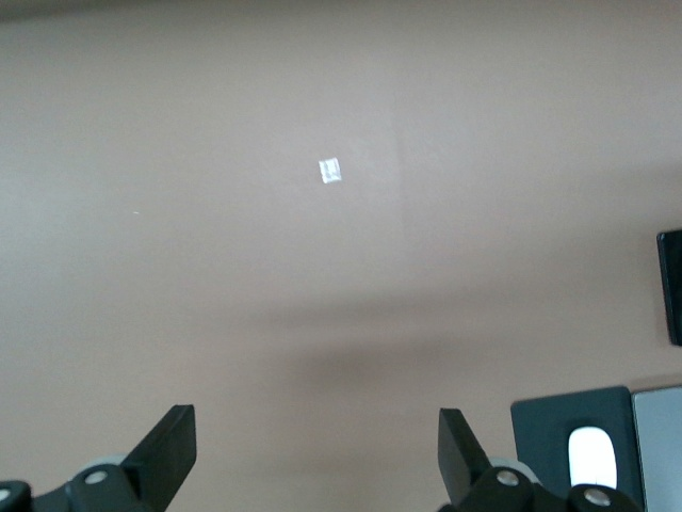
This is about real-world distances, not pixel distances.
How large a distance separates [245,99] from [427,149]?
0.831ft

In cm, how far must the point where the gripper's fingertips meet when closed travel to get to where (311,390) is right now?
44.4

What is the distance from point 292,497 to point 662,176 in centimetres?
67.6

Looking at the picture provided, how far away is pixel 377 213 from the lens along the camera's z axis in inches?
22.03

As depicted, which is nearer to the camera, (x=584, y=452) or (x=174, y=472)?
(x=174, y=472)

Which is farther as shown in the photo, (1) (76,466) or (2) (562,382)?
(1) (76,466)

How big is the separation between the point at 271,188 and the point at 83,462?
0.51 m

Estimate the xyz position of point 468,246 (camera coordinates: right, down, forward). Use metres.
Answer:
(0.167, -0.018, 0.556)

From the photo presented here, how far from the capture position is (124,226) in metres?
0.58

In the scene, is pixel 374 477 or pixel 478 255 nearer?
pixel 478 255

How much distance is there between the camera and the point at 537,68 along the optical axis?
527 millimetres

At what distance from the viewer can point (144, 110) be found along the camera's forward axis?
563 mm

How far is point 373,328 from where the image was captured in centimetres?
57.5

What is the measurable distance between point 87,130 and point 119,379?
0.36 metres

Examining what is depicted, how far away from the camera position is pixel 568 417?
0.57 m

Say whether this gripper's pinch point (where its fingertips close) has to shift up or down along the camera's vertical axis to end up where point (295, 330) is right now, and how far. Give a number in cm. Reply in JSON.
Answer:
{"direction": "down", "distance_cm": 3.5}

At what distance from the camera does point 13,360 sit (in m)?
0.61

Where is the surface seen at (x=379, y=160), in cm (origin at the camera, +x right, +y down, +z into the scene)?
(4.7, -13.4, 55.2)

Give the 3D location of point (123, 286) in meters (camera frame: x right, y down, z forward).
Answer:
(-0.319, 0.037, 0.591)

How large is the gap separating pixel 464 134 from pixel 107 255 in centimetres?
52.4

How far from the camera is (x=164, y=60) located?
55.4 cm

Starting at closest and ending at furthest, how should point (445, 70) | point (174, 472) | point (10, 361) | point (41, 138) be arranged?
point (174, 472) < point (445, 70) < point (41, 138) < point (10, 361)

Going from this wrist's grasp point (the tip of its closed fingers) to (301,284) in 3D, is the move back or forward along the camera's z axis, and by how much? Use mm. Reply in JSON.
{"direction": "forward", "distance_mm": 411}

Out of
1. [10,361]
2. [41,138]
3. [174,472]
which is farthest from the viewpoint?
[10,361]

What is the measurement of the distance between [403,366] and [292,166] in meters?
0.32

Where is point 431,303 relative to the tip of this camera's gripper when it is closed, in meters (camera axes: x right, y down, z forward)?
(0.129, -0.004, 0.403)

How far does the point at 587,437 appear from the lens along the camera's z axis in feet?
1.84
